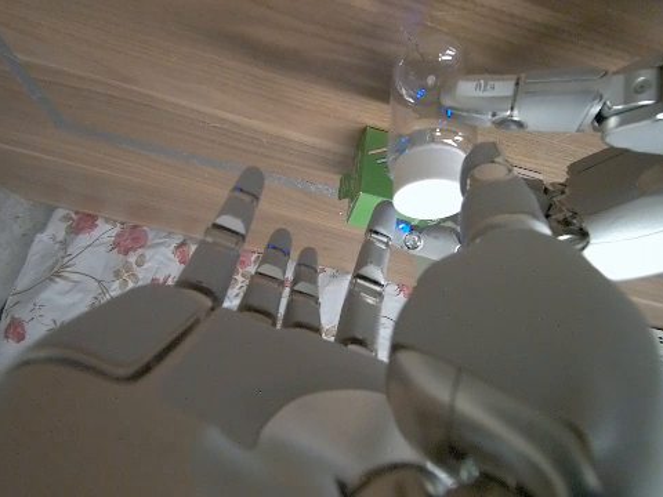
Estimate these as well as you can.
Prompt: depth of point column 253, row 271
Use centimetres. No need to be exact. Answer in JSON.
Response: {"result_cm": 62}

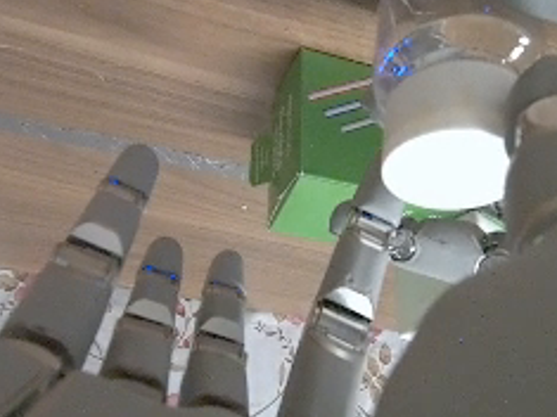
Prompt: depth of point column 283, row 332
Use centimetres. No need to be exact. Answer in JSON.
Response: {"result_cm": 63}

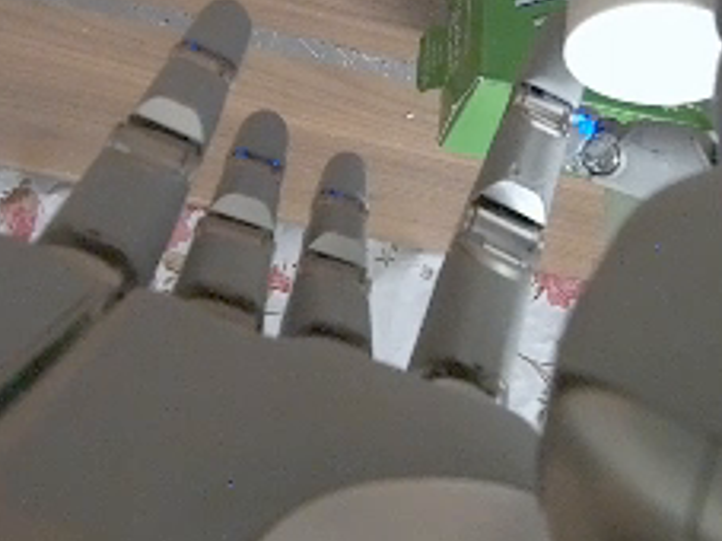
Prompt: depth of point column 526, row 393
Use centimetres. No need to be exact. Answer in JSON.
Response: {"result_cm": 64}

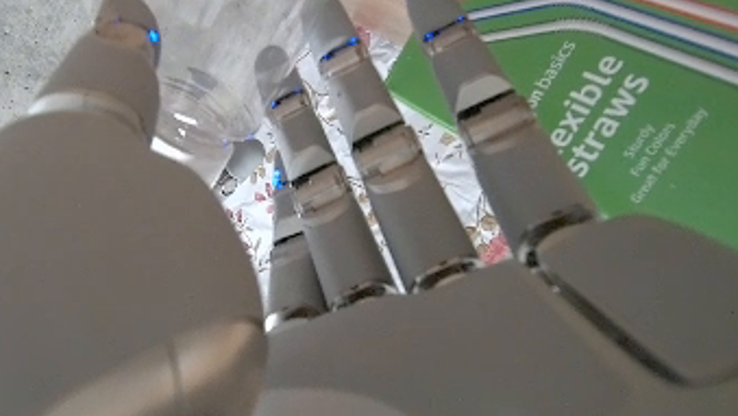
Prompt: depth of the green straw box at column 708, row 107
Use centimetres. No need to be exact. Answer in JSON.
Response: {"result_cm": 18}

